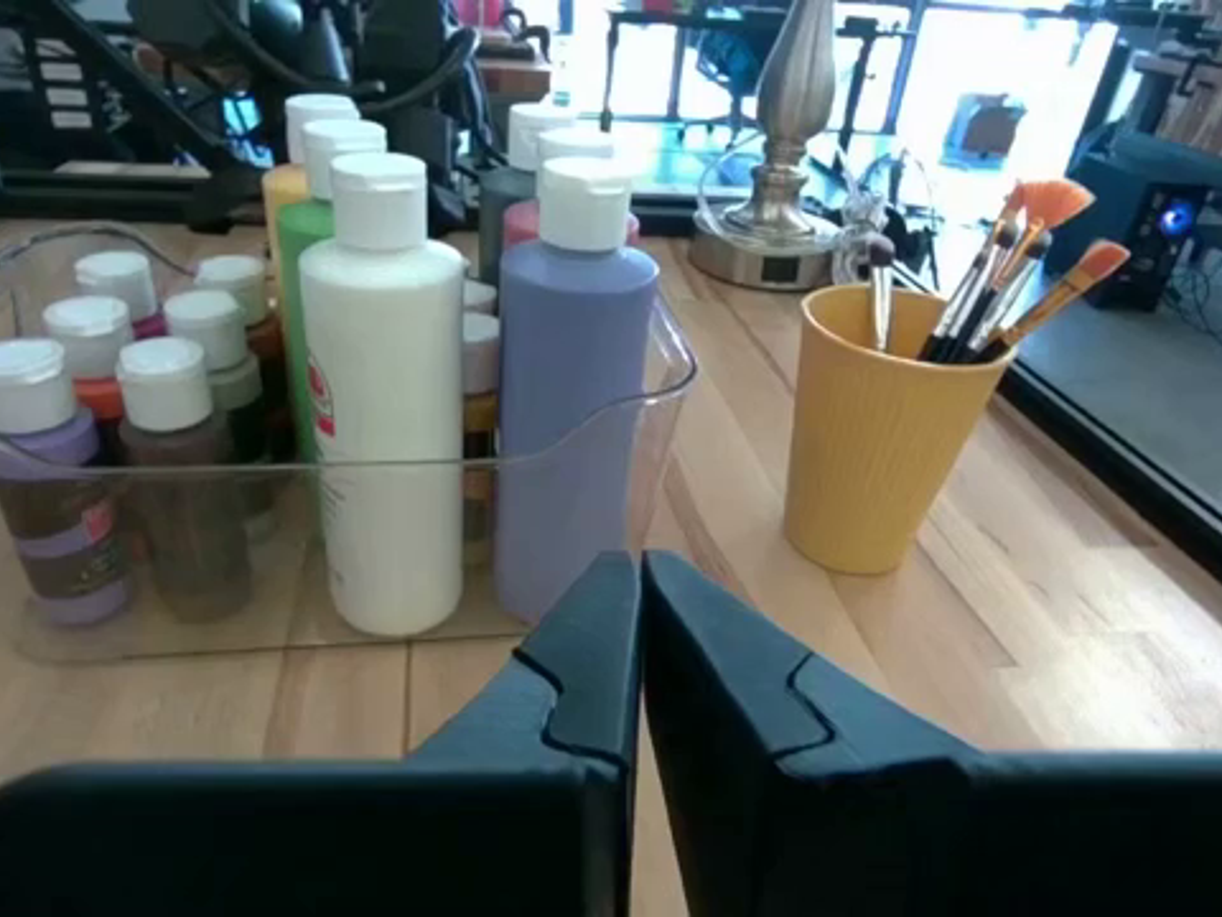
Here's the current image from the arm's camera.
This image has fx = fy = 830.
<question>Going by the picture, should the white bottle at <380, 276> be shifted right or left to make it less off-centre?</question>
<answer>Right</answer>
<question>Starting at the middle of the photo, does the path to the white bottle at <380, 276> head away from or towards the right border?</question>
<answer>Away from</answer>
